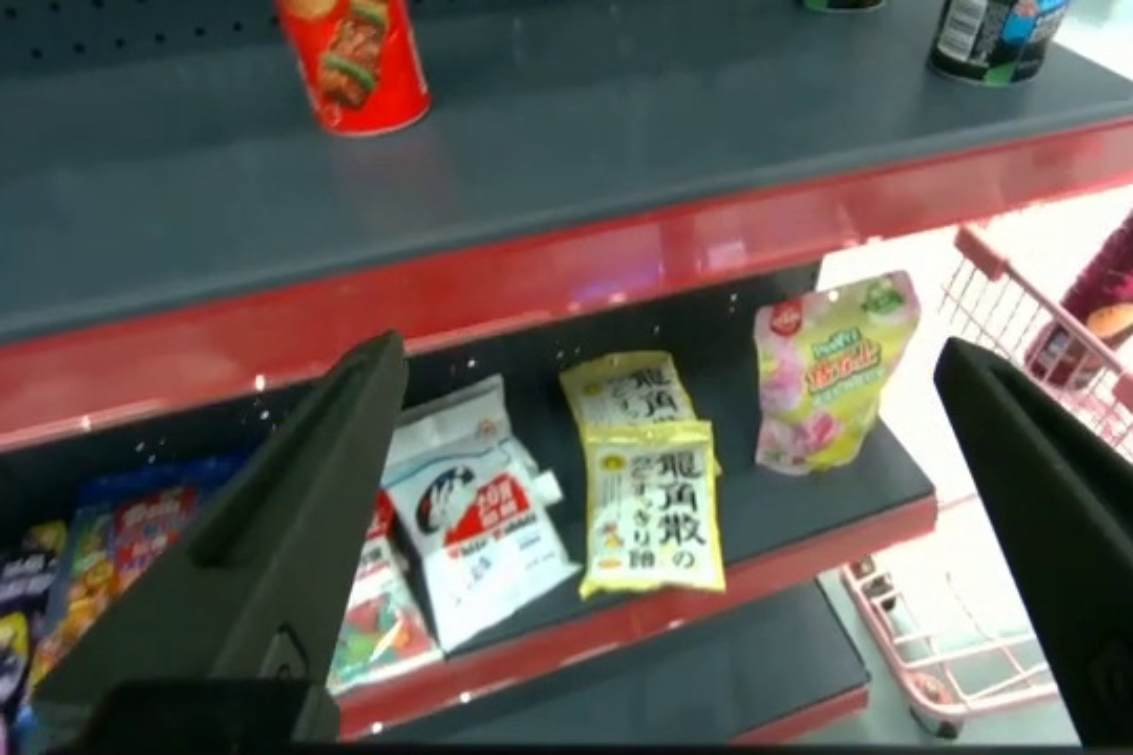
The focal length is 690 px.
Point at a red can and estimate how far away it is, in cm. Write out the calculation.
Pixel: (353, 38)
Opposite edges: (303, 74), (415, 44)
Span in pixels = sqrt((415 - 303)^2 + (74 - 44)^2) = 116 px
Physical span ≈ 6.1 cm
Depth = focal length * physical span / span in pixels = 690 * 6.1 / 116 = 36.3 cm
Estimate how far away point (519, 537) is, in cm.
64.2
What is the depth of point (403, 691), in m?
0.59
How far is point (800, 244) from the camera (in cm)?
35.3
